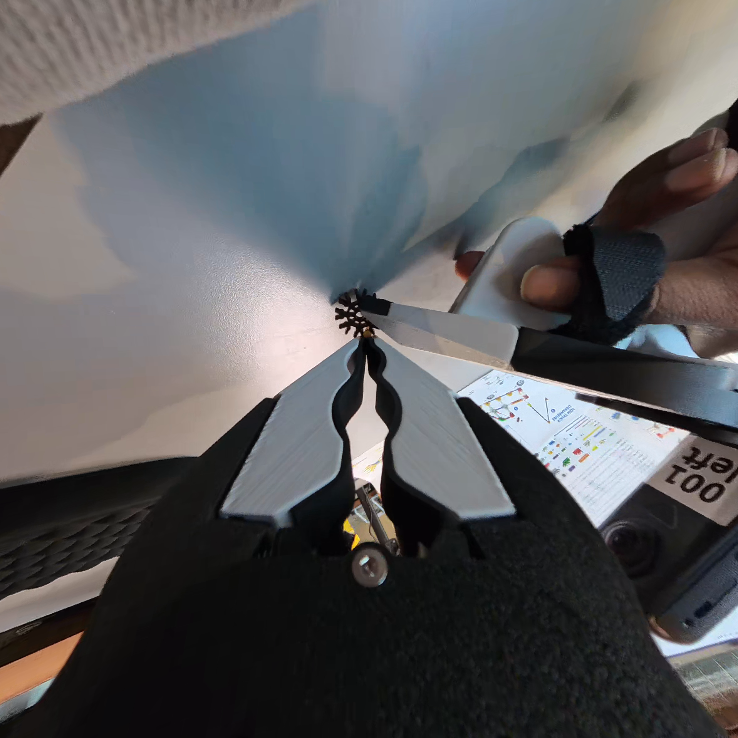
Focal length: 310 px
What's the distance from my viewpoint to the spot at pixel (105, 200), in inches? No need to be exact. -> Roughly 3 inches.
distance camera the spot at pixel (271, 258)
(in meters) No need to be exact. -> Roughly 0.10 meters.
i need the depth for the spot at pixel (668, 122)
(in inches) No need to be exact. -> Roughly 6 inches.
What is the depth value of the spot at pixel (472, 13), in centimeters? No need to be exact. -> Roughly 7 centimeters.
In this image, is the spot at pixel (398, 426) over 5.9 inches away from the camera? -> No.
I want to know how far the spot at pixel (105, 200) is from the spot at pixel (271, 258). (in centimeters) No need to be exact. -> Roughly 4 centimeters.
